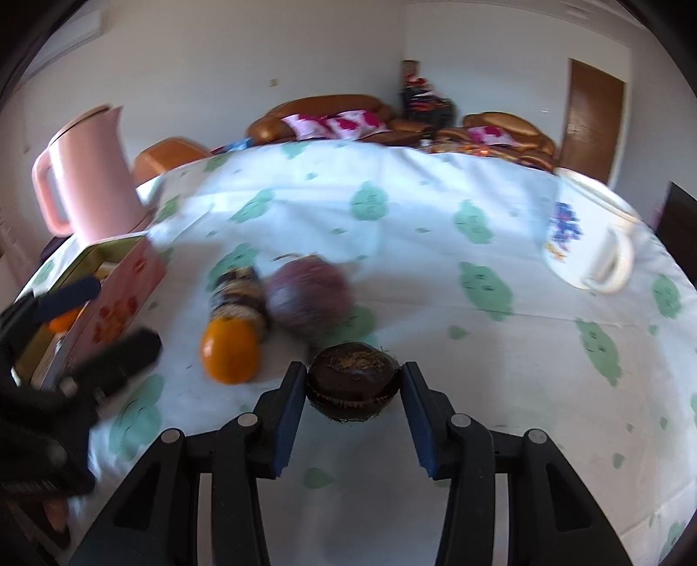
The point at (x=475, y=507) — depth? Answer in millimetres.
It's about 41 millimetres away.

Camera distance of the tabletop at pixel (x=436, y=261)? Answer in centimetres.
The tabletop at pixel (x=436, y=261) sits about 21.9 centimetres away.

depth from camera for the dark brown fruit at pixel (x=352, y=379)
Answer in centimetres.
Its depth is about 10.8 centimetres.

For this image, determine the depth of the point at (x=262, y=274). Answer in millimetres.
It's roughly 215 millimetres from the lens.

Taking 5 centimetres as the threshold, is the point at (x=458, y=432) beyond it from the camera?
Yes.

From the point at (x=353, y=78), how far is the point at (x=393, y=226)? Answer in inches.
Best guess: 144.2 inches.

